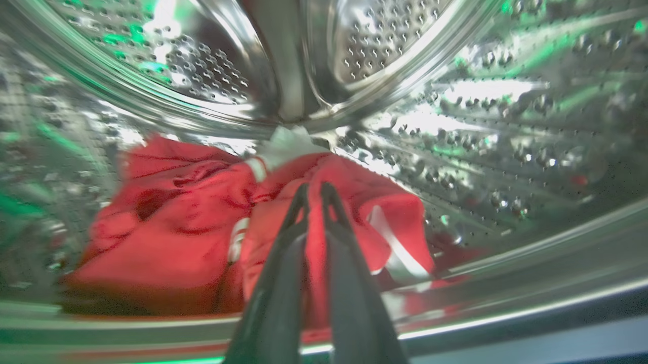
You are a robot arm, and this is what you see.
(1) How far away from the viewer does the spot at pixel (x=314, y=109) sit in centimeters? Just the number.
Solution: 37.5
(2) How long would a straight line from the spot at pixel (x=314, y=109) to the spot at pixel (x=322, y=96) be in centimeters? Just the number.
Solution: 2.3
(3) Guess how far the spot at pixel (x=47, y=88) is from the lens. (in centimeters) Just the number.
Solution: 23.0
